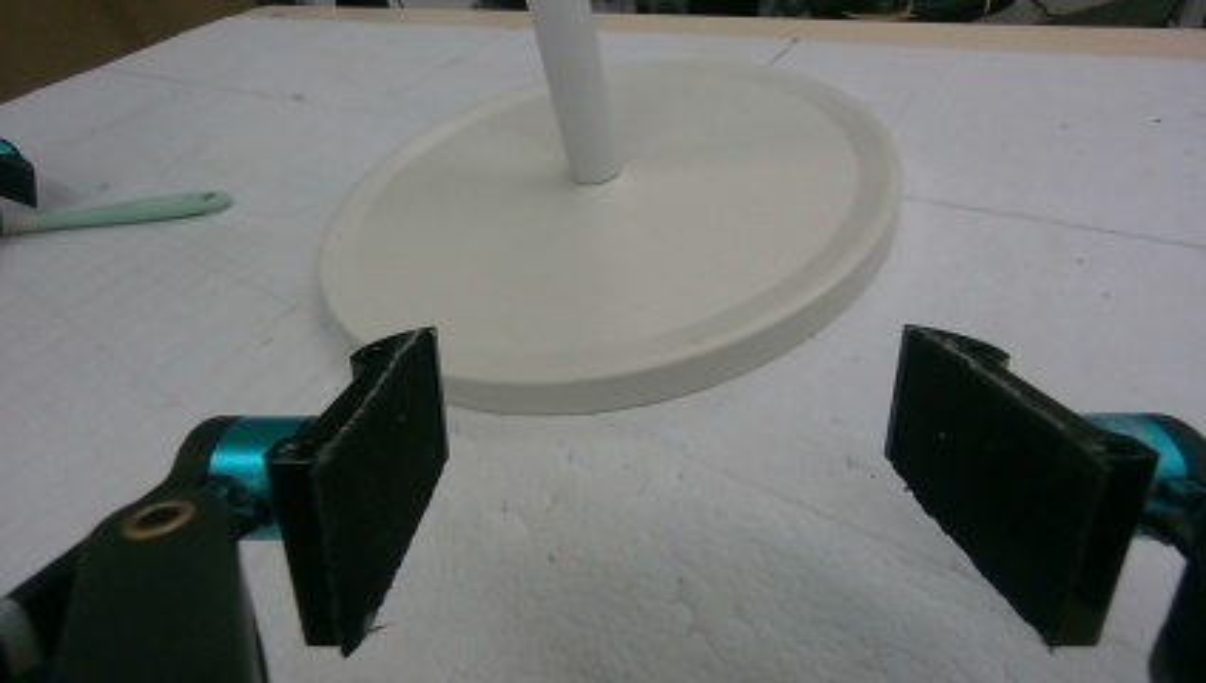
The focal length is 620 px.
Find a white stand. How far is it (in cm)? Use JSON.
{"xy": [621, 291], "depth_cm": 17.4}
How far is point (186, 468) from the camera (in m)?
0.07
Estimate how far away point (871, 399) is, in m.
0.15
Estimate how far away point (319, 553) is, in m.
0.06
